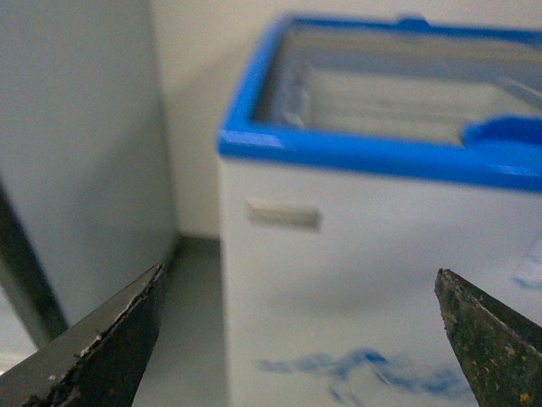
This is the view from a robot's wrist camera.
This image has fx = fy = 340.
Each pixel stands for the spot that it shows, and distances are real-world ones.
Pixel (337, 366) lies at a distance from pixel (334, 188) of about 296 mm.
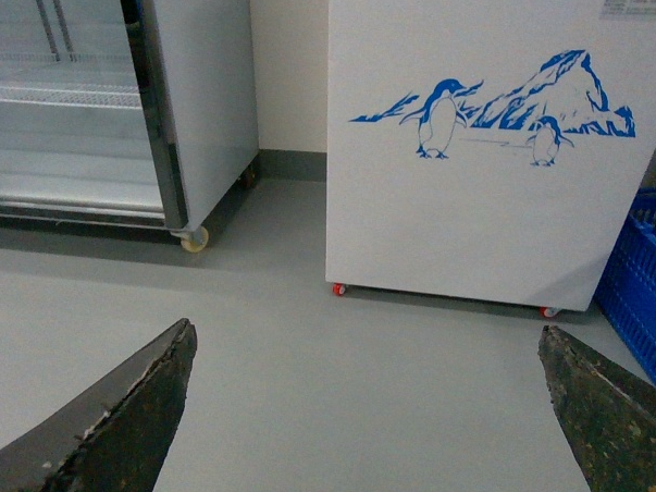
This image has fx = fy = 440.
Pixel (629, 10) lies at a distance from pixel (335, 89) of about 399 mm.
